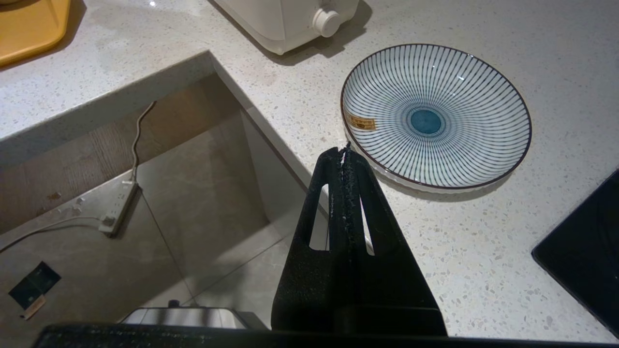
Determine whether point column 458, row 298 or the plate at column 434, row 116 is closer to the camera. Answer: point column 458, row 298
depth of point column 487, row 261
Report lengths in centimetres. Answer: 26.7 centimetres
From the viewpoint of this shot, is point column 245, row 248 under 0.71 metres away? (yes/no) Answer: no
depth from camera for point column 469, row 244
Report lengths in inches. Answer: 10.8 inches
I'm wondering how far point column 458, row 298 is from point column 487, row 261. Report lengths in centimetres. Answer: 4.4 centimetres
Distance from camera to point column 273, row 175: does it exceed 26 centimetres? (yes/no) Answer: yes
